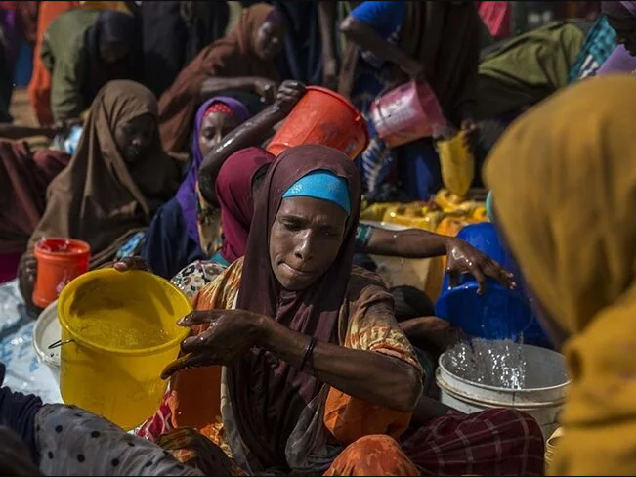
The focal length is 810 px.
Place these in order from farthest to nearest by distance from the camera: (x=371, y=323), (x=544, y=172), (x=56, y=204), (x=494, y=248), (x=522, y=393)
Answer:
1. (x=56, y=204)
2. (x=494, y=248)
3. (x=522, y=393)
4. (x=371, y=323)
5. (x=544, y=172)

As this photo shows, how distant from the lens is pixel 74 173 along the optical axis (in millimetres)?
4344

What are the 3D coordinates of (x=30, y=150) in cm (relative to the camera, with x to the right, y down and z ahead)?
(-175, -54, 491)

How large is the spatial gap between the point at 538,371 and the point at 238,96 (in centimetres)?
317

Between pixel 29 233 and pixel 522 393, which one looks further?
pixel 29 233

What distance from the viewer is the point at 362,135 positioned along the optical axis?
3318 mm

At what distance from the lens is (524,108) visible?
18.1ft

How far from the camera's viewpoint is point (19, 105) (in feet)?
36.4

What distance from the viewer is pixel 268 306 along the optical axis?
2.13 metres

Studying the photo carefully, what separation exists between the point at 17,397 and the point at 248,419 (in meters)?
0.60

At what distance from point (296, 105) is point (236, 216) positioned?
20.9 inches

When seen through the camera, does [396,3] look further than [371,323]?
Yes

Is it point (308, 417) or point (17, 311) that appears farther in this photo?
point (17, 311)

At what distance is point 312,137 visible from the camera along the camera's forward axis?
3.16 metres

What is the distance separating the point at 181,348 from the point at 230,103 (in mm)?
2493

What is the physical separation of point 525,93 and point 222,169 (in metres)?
3.05

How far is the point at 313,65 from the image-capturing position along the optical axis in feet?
22.1

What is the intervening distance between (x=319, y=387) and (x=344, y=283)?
272mm

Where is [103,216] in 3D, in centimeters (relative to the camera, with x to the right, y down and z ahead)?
(-115, -12, 432)

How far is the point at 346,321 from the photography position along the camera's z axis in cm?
208

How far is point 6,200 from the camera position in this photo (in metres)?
4.56

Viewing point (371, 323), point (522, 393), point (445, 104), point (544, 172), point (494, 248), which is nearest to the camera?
point (544, 172)

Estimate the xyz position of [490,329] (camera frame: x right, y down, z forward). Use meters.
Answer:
(0.64, 0.34, 3.01)
